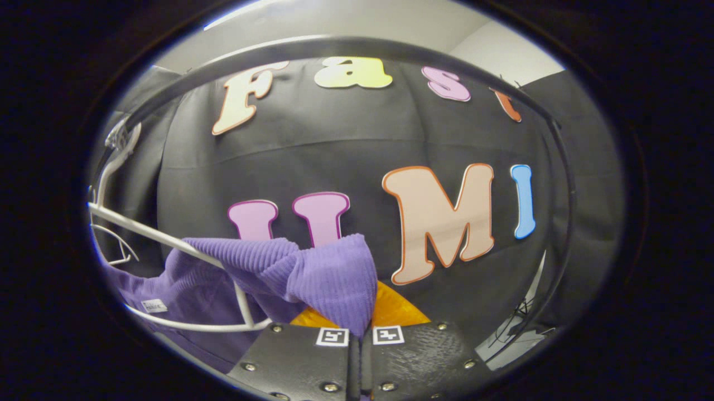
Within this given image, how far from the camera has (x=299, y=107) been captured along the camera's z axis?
398 millimetres

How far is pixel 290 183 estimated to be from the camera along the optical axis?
37.9 cm

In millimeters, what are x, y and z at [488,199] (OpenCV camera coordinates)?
(366, -17, 406)

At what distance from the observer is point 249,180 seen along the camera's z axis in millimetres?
373

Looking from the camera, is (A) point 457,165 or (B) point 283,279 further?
(A) point 457,165

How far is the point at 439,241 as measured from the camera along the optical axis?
384 mm

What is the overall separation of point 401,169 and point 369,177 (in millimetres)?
73

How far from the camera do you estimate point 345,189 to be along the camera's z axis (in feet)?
1.261

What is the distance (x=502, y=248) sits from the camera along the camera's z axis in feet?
1.360

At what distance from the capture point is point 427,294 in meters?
0.387

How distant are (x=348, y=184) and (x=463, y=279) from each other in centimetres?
43.3

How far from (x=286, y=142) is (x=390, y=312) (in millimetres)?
429

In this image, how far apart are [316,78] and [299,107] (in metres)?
0.153

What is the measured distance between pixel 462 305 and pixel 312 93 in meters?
0.842

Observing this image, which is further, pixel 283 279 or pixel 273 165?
pixel 273 165

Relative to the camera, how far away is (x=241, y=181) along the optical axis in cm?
37.1

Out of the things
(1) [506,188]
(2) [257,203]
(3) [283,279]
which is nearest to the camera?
(3) [283,279]

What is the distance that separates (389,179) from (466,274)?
0.373 m

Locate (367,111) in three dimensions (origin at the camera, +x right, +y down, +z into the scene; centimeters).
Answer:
(2.4, -28.3, 41.2)

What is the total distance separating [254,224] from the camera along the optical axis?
36.8cm

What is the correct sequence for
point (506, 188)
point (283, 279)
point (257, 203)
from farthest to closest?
point (506, 188), point (257, 203), point (283, 279)

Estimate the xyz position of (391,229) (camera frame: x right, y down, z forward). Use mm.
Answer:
(72, 60, 382)
